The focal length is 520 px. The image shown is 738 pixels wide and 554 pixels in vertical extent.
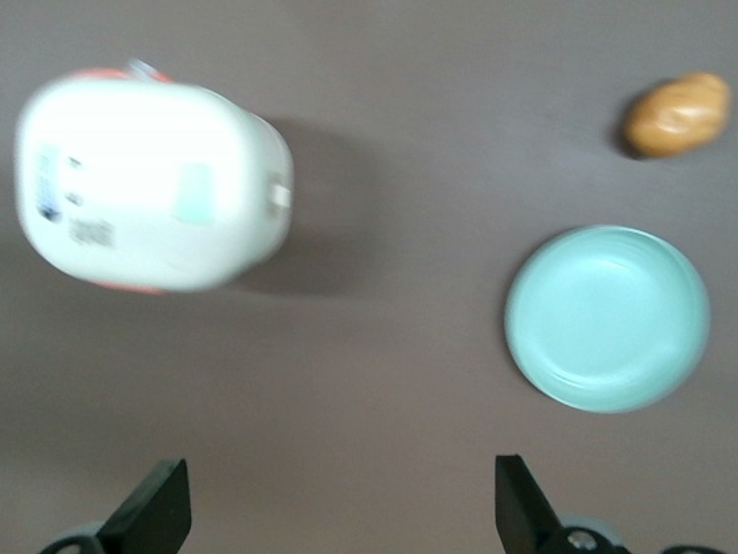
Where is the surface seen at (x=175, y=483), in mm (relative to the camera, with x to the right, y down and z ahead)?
(-49, 52, 132)

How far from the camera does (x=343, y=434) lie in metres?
0.603

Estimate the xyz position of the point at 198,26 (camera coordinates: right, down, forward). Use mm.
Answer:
(-179, -264, 543)

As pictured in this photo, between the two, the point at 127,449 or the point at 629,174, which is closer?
the point at 629,174

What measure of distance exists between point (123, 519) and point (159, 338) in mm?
533

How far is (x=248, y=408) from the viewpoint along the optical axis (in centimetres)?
60.9

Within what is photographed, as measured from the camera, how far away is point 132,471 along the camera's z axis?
0.635m

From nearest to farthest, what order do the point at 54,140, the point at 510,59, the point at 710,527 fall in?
the point at 54,140, the point at 510,59, the point at 710,527

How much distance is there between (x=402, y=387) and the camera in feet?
1.926

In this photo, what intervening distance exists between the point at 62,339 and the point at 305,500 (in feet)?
1.138

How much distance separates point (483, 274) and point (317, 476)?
0.307 meters

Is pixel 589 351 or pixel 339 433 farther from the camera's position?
pixel 339 433

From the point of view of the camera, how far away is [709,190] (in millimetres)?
522

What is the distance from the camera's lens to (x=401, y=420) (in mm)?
593

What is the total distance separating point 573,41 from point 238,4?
1.130ft

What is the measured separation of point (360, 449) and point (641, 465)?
319 millimetres

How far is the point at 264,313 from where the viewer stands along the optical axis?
58.9cm

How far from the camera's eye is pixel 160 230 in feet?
1.314

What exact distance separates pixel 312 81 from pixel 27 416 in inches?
20.79

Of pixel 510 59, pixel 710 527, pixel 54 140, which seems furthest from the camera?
pixel 710 527

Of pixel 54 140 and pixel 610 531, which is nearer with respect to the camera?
pixel 54 140

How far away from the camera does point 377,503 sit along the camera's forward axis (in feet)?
2.011

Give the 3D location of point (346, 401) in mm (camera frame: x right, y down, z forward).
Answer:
(-26, 143, 596)
